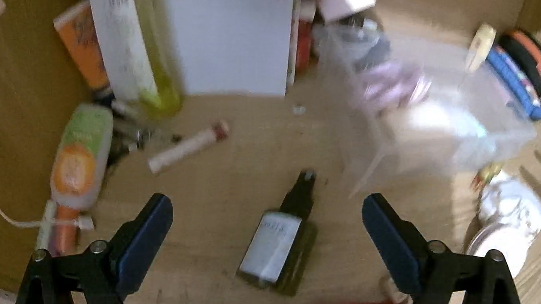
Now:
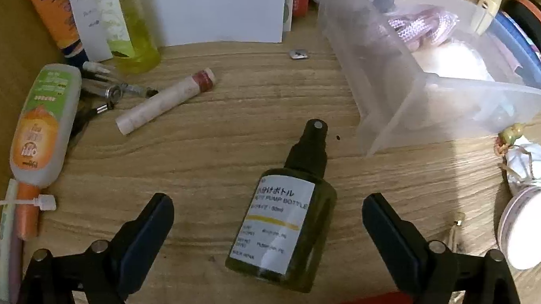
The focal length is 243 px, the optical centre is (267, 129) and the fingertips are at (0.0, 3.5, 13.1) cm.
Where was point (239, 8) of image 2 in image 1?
[249, 67]
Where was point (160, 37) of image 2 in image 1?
[181, 87]
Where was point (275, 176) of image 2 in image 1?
[272, 215]
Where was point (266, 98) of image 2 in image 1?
[271, 147]
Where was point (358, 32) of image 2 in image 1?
[347, 92]
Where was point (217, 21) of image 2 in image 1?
[231, 76]
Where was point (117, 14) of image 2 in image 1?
[147, 71]
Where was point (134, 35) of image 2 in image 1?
[160, 86]
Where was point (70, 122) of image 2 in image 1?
[105, 158]
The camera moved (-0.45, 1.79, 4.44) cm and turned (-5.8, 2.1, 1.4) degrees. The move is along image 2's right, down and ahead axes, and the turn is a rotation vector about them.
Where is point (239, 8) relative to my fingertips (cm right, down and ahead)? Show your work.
Same point in image 1: (249, 67)
Lens distortion: too large to triangulate
Depth ≈ 19.5 cm
Right of the camera ≈ -2.5 cm
Down from the camera ≈ -10.6 cm
Offset = (right, down, depth) - fingertips = (-2.5, -10.6, 19.5) - (0.0, 3.5, 13.1) = (-2.5, -14.1, 6.4) cm
Between the fingers? no
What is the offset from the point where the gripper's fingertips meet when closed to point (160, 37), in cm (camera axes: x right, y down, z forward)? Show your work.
Same point in image 1: (181, 87)
Lens distortion: too large to triangulate
Depth ≈ 21.2 cm
Right of the camera ≈ -10.6 cm
Down from the camera ≈ -9.1 cm
Offset = (right, down, depth) - fingertips = (-10.6, -9.1, 21.2) - (0.0, 3.5, 13.1) = (-10.6, -12.6, 8.1) cm
Between the fingers? no
